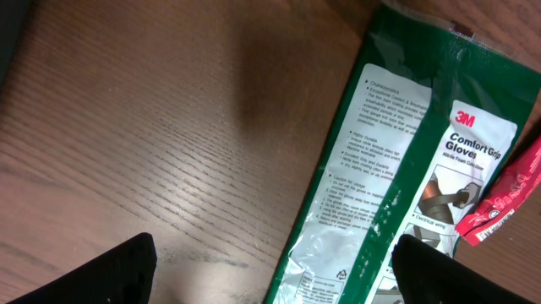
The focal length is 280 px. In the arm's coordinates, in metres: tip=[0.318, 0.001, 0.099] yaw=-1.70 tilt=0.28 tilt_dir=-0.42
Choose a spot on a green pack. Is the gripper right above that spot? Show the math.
Green pack: pixel (438, 100)
Going straight down, the gripper lands at: (259, 170)
Gap right in the picture ≈ 0.123 m
Gap up in the picture ≈ 0.051 m
Picture right, in the arm's axes = (cos(yaw), sin(yaw)) = (cos(-1.70), sin(-1.70)) = (-0.129, -0.992)
Picture up, in the arm's axes = (-sin(yaw), cos(yaw)) = (0.992, -0.129)
Move = gap right * picture right + gap up * picture up = 0.123 * (-0.129, -0.992) + 0.051 * (0.992, -0.129) = (0.035, -0.129) m
Goal = tip + move = (0.318, 0.001) + (0.035, -0.129) = (0.353, -0.128) m
Length of the move = sqrt(0.035^2 + (-0.129)^2) = 0.134 m
Lined up (within 0.02 m)? 0.134 >= 0.02, so no
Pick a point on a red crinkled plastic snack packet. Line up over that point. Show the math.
Red crinkled plastic snack packet: pixel (517, 182)
Going straight down, the gripper lands at: (259, 170)
Gap right in the picture ≈ 0.191 m
Gap up in the picture ≈ -0.008 m
Picture right, in the arm's axes = (cos(yaw), sin(yaw)) = (cos(-1.70), sin(-1.70)) = (-0.129, -0.992)
Picture up, in the arm's axes = (-sin(yaw), cos(yaw)) = (0.992, -0.129)
Move = gap right * picture right + gap up * picture up = 0.191 * (-0.129, -0.992) + (-0.008) * (0.992, -0.129) = (-0.033, -0.188) m
Goal = tip + move = (0.318, 0.001) + (-0.033, -0.188) = (0.285, -0.187) m
Length of the move = sqrt((-0.033)^2 + (-0.188)^2) = 0.191 m
Lined up already (within 0.02 m)? 0.191 >= 0.02, so no
